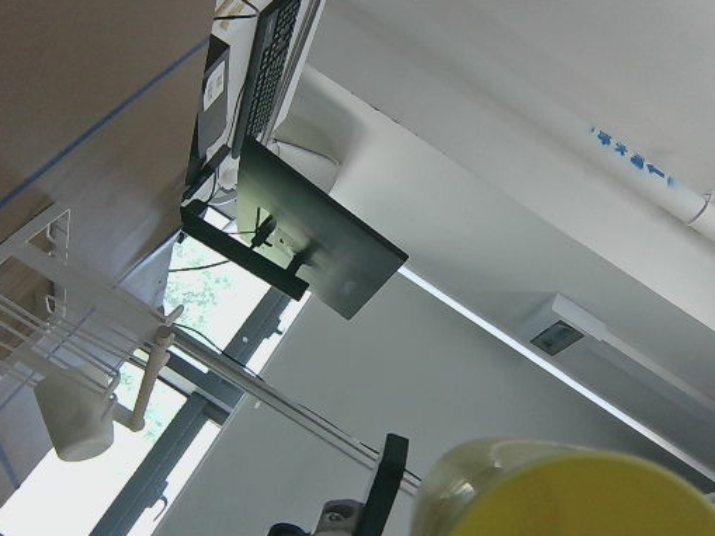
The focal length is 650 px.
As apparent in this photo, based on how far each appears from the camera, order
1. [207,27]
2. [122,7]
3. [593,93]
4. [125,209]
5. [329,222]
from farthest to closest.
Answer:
[593,93], [329,222], [125,209], [207,27], [122,7]

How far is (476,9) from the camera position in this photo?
2595mm

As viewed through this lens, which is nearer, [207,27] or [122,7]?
[122,7]

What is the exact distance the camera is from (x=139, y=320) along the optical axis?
609mm

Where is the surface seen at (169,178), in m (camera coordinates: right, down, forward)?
(-0.261, -0.124, 0.910)

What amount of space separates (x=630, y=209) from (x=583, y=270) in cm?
30.4

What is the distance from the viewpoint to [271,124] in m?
1.65

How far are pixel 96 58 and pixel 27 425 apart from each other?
0.67m

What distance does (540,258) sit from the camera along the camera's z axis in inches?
100.14

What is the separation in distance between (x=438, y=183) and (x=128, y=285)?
164.4 centimetres

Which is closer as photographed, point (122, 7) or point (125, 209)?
point (122, 7)

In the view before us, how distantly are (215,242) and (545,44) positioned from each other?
1926 millimetres

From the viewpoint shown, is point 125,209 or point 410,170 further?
point 410,170

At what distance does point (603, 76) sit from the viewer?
102.42 inches

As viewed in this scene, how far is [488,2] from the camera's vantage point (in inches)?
102.09

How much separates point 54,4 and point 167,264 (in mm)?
731

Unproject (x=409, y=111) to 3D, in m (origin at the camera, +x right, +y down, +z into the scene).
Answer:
(0.194, -0.583, 2.415)

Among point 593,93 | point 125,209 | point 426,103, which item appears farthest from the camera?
point 593,93

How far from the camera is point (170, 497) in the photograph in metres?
2.53

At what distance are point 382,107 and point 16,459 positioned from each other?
173.1 centimetres

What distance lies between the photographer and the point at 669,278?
2422mm

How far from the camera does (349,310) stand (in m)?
1.37

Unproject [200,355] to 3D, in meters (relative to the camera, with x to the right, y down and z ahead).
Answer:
(-0.327, 0.182, 1.372)
